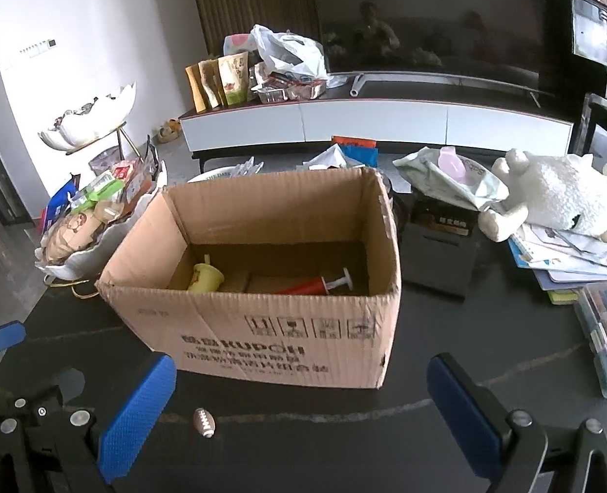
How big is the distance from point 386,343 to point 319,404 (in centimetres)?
11.3

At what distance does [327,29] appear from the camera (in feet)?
3.899

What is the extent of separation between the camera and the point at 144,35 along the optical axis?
81.87 inches

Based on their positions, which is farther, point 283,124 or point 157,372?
point 283,124

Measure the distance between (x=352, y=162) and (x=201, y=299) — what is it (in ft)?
0.946

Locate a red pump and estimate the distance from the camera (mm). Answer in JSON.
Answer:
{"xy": [310, 285], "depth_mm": 321}

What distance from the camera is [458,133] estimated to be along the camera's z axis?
112.1cm

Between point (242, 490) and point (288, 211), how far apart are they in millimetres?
272

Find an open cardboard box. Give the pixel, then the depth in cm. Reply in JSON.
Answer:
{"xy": [261, 327], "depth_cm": 19.3}

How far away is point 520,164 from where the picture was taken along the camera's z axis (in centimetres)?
33.3

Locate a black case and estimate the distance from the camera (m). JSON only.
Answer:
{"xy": [440, 249], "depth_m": 0.341}

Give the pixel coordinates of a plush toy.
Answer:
(564,195)

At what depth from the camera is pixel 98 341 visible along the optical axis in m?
0.346

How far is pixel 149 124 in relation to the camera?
2.478 m

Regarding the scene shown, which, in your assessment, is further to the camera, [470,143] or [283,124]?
[283,124]

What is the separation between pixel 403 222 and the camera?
1.427ft

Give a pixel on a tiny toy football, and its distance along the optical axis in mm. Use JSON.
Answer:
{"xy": [204, 422], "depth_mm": 237}

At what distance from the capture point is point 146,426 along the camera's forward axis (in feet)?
0.244

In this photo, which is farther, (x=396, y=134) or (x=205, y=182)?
(x=396, y=134)

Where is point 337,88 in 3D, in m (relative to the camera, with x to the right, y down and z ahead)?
(0.165, -0.783, 1.328)

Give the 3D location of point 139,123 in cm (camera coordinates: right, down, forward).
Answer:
(-152.9, -117.6, 235.0)

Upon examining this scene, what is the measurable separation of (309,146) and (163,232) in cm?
117.7

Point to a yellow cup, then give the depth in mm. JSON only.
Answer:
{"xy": [206, 278], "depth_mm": 346}
